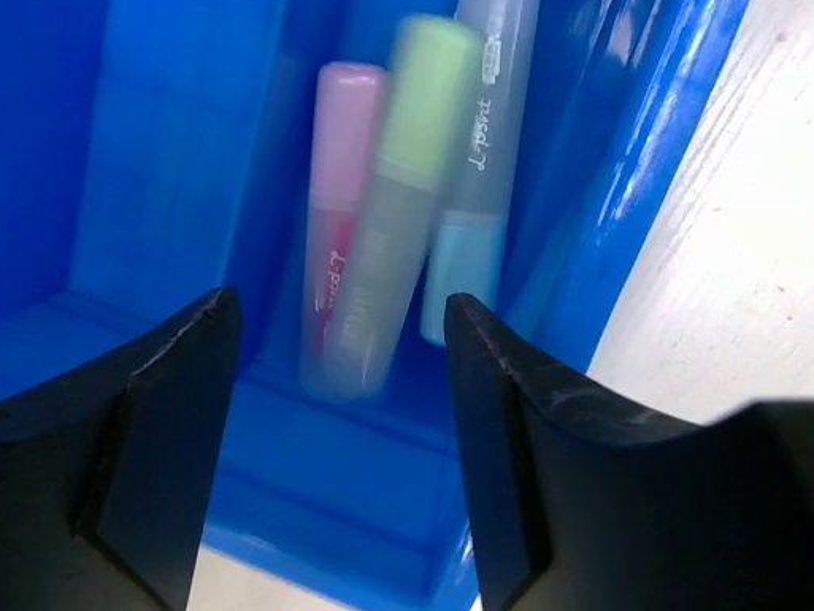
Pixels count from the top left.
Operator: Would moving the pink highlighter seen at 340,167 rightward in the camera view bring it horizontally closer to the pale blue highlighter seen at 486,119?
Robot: yes
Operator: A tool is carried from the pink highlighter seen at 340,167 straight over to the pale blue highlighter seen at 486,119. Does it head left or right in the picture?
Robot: right
